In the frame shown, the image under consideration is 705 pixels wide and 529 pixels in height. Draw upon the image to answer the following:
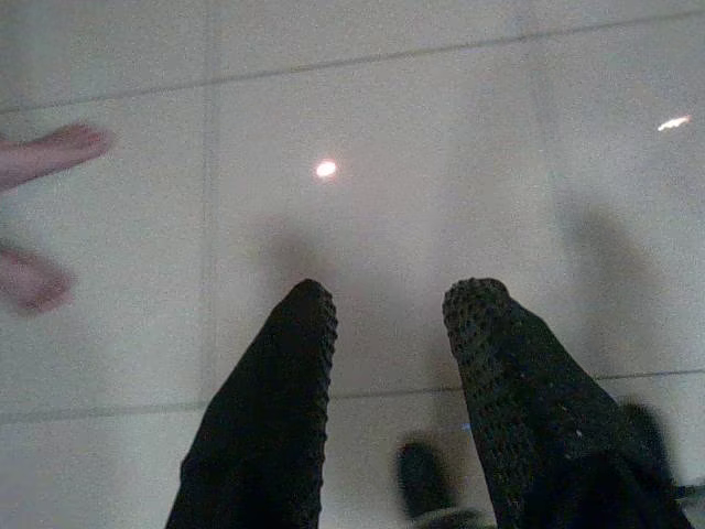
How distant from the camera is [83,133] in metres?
0.795

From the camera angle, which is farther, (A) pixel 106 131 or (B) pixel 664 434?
(A) pixel 106 131

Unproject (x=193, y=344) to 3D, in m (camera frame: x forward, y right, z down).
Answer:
(0.690, -0.253, 0.125)

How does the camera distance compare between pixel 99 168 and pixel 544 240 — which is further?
pixel 99 168

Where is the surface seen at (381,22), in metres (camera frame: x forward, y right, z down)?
(0.787, 0.042, -0.421)

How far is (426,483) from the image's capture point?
1.905 ft

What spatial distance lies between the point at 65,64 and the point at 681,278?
1.109 m

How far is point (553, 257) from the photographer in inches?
25.40

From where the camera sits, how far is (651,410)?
1.906ft

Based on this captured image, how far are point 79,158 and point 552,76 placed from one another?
80.3cm

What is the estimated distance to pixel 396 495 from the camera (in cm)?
59.3

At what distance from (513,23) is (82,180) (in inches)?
31.45

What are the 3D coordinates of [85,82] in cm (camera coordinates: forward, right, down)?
(84.2, -51.3, -34.0)

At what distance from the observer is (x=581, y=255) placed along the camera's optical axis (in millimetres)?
641

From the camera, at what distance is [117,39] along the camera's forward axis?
2.794ft

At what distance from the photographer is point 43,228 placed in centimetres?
80.0

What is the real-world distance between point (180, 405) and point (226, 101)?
50.9 centimetres

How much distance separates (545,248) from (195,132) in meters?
0.606

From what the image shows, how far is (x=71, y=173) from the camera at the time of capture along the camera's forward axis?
0.807m

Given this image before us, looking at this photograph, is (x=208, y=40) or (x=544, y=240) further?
(x=208, y=40)

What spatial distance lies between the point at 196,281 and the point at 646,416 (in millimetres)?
665
